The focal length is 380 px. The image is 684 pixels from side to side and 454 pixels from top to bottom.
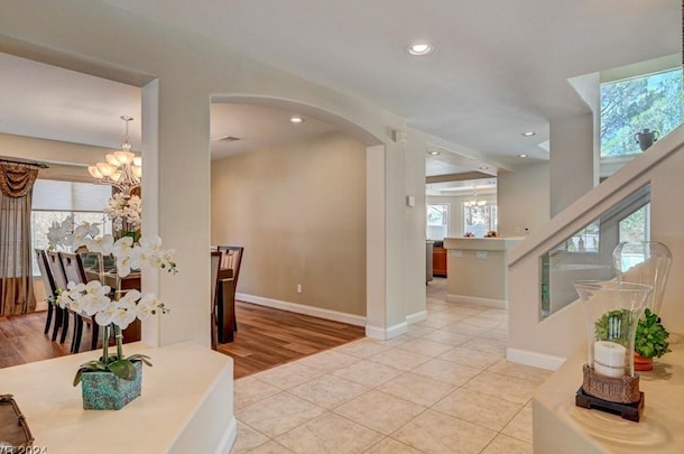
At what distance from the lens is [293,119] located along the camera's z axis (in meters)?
4.56

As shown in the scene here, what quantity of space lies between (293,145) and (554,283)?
389 cm

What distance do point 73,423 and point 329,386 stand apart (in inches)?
71.3

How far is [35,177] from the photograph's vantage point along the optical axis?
5647 mm

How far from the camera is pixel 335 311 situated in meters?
5.17

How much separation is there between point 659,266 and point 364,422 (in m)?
1.93

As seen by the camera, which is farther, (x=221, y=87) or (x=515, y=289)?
(x=515, y=289)

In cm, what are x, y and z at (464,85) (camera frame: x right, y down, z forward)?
(112, -129, 349)

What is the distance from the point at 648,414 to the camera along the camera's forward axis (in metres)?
1.33

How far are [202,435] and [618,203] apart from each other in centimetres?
324

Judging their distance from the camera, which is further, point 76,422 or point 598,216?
point 598,216

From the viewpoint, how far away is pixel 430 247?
920cm

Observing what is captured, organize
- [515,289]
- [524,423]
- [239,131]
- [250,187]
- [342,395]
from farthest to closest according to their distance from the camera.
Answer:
[250,187] → [239,131] → [515,289] → [342,395] → [524,423]

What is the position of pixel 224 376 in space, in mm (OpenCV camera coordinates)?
(-636, 810, 2082)

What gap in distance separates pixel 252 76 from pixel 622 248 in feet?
9.32

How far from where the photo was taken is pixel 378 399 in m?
2.72

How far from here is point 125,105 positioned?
408 centimetres

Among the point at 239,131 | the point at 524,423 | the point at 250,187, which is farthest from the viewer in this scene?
the point at 250,187

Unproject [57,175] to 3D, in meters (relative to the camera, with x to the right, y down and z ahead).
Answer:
(-4.46, -0.81, 6.03)

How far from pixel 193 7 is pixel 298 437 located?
258cm

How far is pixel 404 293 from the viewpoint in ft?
15.0

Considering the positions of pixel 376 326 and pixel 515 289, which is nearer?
pixel 515 289

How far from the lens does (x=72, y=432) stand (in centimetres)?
144
